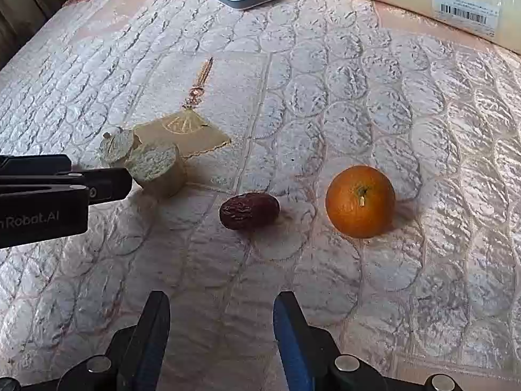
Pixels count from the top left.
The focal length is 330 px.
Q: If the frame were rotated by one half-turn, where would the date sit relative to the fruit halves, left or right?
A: left
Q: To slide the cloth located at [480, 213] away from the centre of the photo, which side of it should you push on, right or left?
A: left
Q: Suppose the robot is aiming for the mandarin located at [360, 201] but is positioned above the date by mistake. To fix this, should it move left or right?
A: right
